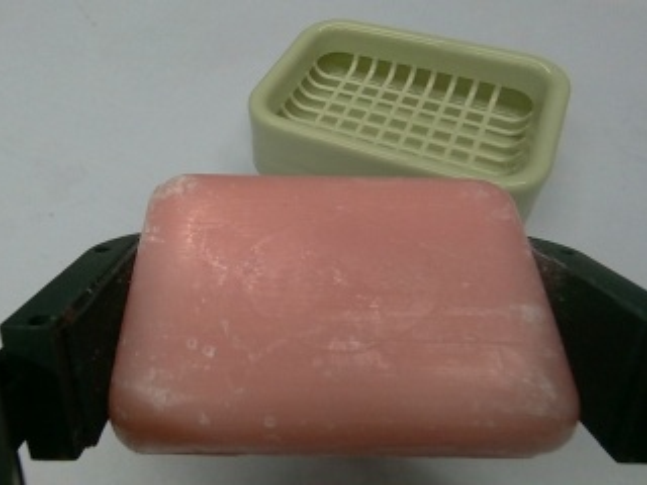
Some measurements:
Estimate the distance from the camera to the pale green soap dish located at [413, 102]. Use millimetres. -> 212 mm
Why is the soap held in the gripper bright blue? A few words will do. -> It's pink, not blue.
Estimate the distance that separates pixel [51, 186] and pixel [625, 302]. Use millimetres. -> 225 mm
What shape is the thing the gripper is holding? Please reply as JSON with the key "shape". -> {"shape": "rounded rectangle"}
Checking: how far is pixel [96, 144] from pixel [340, 300], in millimetres? -> 197 mm
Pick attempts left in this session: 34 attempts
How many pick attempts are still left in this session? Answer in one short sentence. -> There are 34 attempts left in this session.
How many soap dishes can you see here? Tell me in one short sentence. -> There is one soap dish.
Measure the straight-line distance from pixel [162, 126] to the pale green soap dish located at [413, 102]. Use millimetres. -> 128 mm
